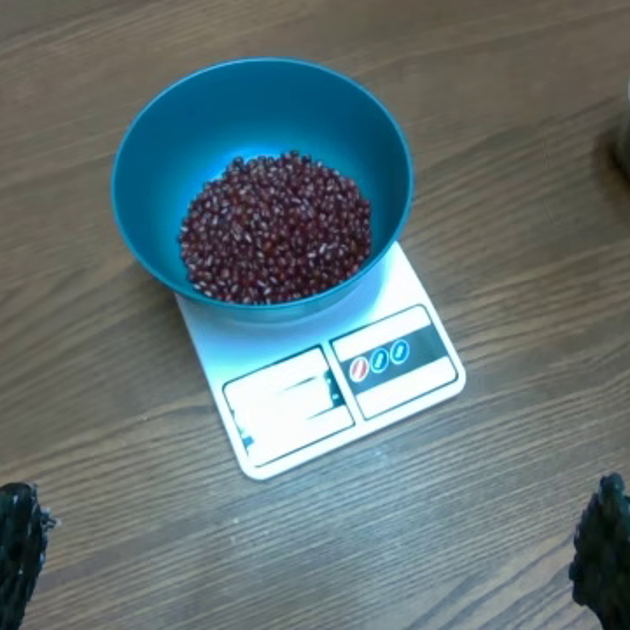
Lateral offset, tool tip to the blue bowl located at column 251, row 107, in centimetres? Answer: Left 4.6 centimetres.
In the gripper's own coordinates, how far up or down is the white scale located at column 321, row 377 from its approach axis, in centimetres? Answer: Down 11.8 centimetres.
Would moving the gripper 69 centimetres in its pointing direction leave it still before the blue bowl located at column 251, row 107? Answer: No.
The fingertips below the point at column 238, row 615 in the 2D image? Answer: No.
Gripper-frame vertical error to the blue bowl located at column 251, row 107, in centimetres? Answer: Up 3.2 centimetres.
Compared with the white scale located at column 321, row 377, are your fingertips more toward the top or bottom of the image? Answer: Bottom.
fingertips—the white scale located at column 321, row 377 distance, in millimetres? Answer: 261 millimetres.
